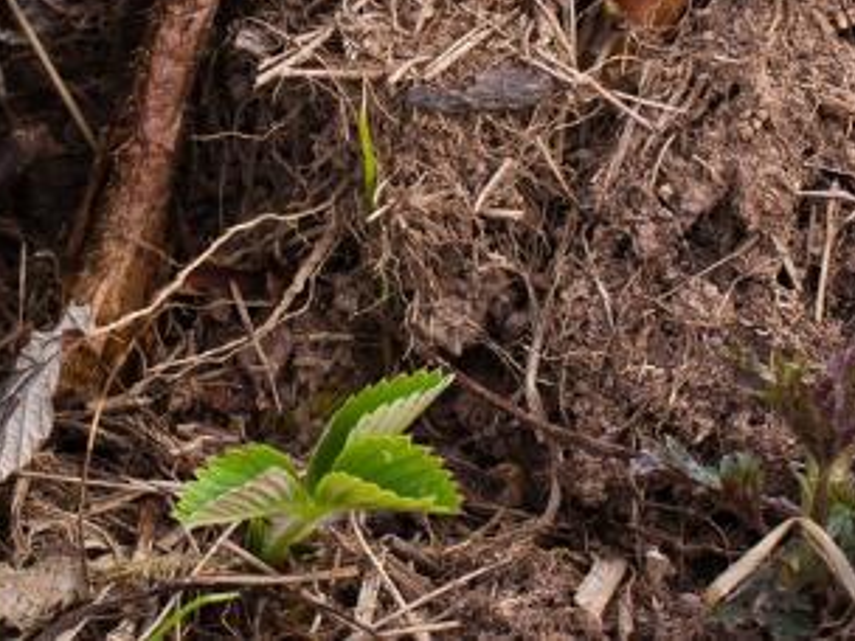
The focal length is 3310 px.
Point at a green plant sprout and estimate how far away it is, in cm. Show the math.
Pixel: (330, 473)
Opposite edges: (184, 524), (448, 386)
Size in the image = sqrt((448 - 184)^2 + (524 - 386)^2) = 298 px
Real size ≈ 4.0 cm
Distance from the camera = focal length * real size / size in the image = 3310 * 4.0 / 298 = 44.4 cm
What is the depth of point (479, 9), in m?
0.486
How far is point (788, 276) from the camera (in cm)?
46.7
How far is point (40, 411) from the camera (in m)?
0.477
